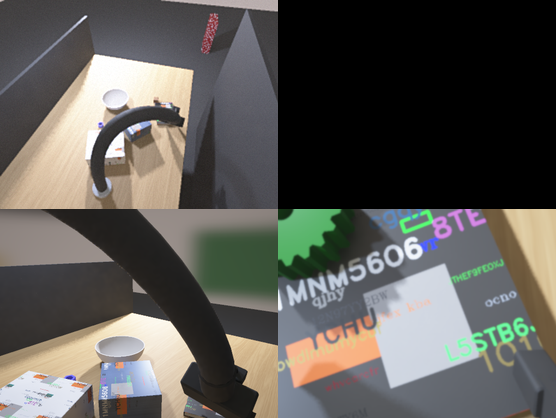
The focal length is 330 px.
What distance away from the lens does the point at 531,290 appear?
0.383 ft

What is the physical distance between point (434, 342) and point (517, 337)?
0.026 m

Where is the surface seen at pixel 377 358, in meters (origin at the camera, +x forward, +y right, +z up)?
(0.109, -0.013, -0.015)

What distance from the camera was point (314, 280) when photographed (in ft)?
0.390

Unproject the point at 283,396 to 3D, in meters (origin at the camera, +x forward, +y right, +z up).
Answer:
(0.111, -0.045, -0.028)

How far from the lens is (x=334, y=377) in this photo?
0.110 meters

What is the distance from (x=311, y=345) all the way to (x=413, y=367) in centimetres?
3.6

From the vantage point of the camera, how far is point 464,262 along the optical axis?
11.1 centimetres

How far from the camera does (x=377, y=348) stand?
109mm

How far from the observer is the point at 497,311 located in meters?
0.105

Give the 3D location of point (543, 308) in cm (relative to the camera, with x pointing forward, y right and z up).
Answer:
(11.5, 4.4, 0.2)

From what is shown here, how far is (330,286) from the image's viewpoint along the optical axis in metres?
0.117

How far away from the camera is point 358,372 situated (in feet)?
0.357

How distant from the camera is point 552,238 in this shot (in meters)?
0.119
